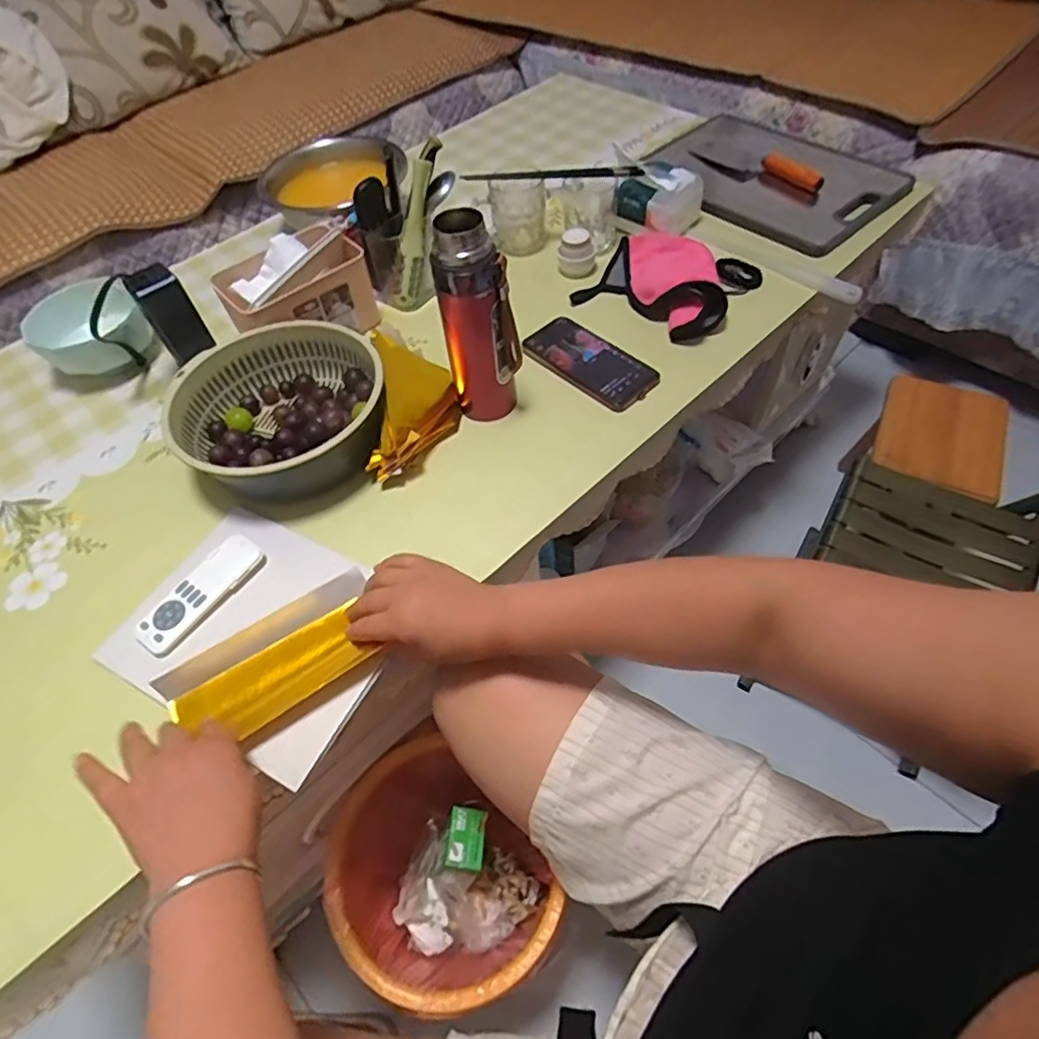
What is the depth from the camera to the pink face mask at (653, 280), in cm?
77.8
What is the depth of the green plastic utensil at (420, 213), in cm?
76.5
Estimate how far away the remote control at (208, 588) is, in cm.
56.0
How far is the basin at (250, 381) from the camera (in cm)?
66.2
